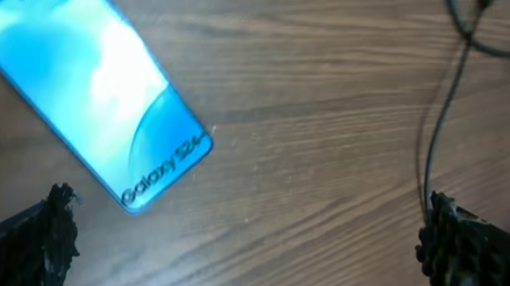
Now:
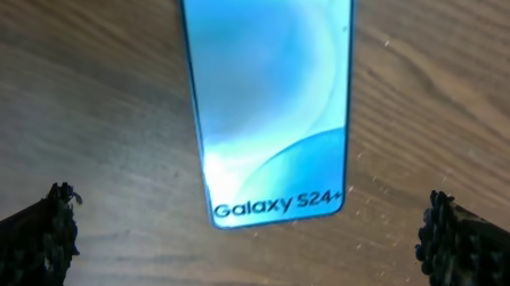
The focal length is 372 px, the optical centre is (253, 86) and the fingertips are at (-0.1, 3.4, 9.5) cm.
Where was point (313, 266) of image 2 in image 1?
[233, 203]
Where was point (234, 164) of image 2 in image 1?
[111, 156]
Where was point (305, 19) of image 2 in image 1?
[85, 33]
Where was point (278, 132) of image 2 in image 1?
[126, 115]
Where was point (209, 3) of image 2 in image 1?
[17, 57]
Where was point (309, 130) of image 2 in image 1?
[146, 102]
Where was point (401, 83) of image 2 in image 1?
[189, 38]
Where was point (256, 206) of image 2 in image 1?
[151, 177]
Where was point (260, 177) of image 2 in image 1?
[137, 154]
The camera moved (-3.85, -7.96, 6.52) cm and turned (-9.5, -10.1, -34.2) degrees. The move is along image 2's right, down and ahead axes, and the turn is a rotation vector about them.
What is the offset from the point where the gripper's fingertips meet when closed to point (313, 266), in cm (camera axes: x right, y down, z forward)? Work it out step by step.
Match in image 1: (233, 203)
Lens distortion: small
Without the rotation = (233, 203) rotated by (9.5, 10.1, 34.2) degrees = (252, 129)
Shift in y = 129 − 266 = -137 px
Pixels from centre = 129 − 86 = 43 px
Depth = (focal length × move down − pixels from centre × move ahead) ÷ shift = (372 × (-7.96) − 43 × 6.52) ÷ (-137) = (-2961.12 − 280.36) ÷ (-137) = -3241.48 ÷ (-137) = 23.7 cm
Right of the camera = (x − centre x) × depth ÷ focal length = (313 − 253) × 23.7 ÷ 372 = 3.8 cm
Down from the camera = (y − centre y) × depth ÷ focal length = (266 − 86) × 23.7 ÷ 372 = 11.5 cm
From the fingertips = (right, down, depth) − fingertips = (3.8, 11.5, 23.7) − (-0.1, 3.4, 9.5) = (3.9, 8.1, 14.2) cm
Between the fingers? no
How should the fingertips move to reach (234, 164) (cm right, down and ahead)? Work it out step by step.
Match in image 1: (111, 156)
Lens distortion: small
Without the rotation = (111, 156) rotated by (9.5, 10.1, 34.2) degrees = (182, 27)
Shift in y = 27 − 164 = -137 px
Pixels from centre = 27 − 86 = -59 px
Depth = (focal length × move down − pixels from centre × move ahead) ÷ shift = (372 × (-7.96) − (-59) × 6.52) ÷ (-137) = (-2961.12 − (-384.68)) ÷ (-137) = -2576.44 ÷ (-137) = 18.8 cm
Right of the camera = (x − centre x) × depth ÷ focal length = (234 − 253) × 18.8 ÷ 372 = -1.0 cm
Down from the camera = (y − centre y) × depth ÷ focal length = (164 − 86) × 18.8 ÷ 372 = 3.9 cm
From the fingertips = (right, down, depth) − fingertips = (-1.0, 3.9, 18.8) − (-0.1, 3.4, 9.5) = (-0.9, 0.5, 9.3) cm
Between the fingers? no
